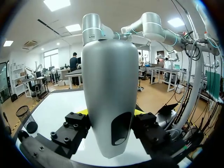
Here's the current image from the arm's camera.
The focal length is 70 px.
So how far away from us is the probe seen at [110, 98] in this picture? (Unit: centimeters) 6.2
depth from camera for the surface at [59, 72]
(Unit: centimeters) 411.9
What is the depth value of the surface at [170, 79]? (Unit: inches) 76.8
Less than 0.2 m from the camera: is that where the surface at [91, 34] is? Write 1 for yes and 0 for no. 0
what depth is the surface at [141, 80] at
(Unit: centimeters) 368.6
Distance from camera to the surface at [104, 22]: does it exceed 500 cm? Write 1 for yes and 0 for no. 0
